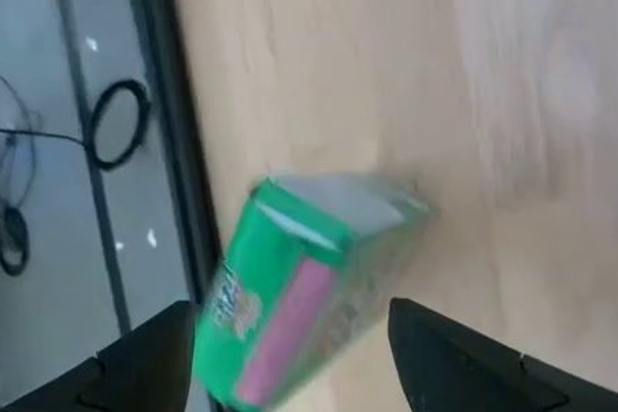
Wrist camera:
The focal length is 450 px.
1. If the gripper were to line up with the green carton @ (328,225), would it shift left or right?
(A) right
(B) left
(A)
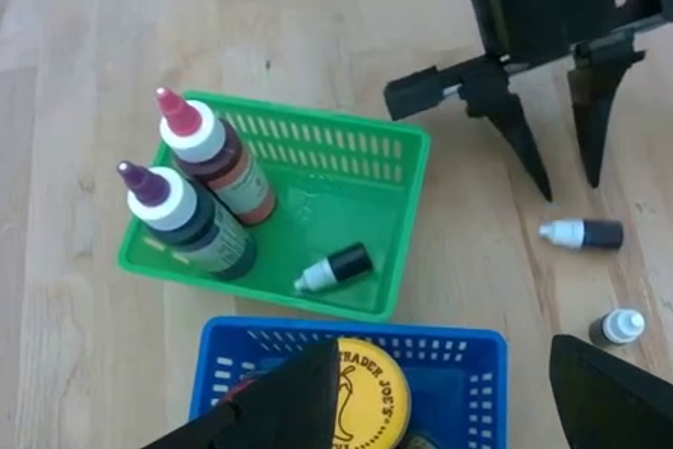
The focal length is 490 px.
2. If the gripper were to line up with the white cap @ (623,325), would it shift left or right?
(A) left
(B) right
(B)
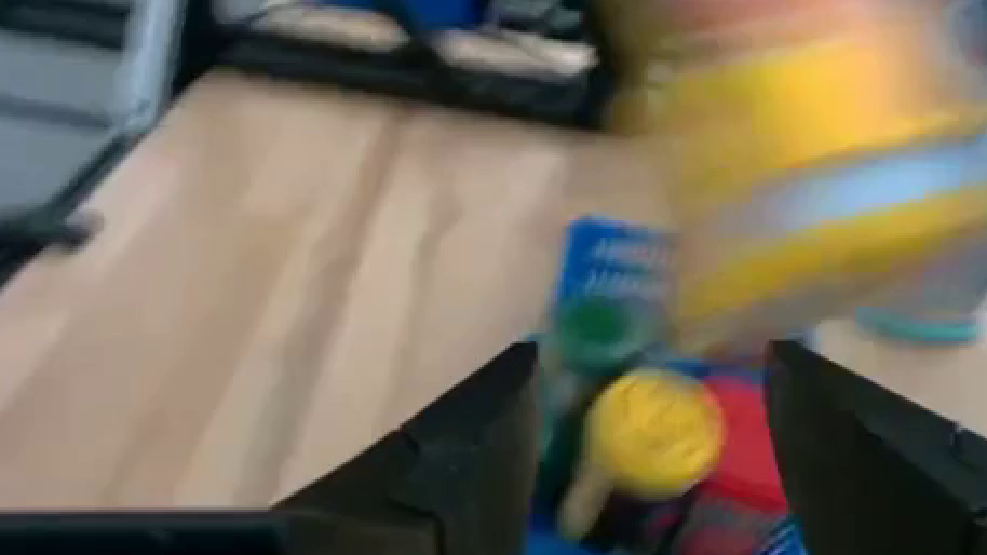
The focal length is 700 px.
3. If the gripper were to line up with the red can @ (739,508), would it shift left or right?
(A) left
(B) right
(B)
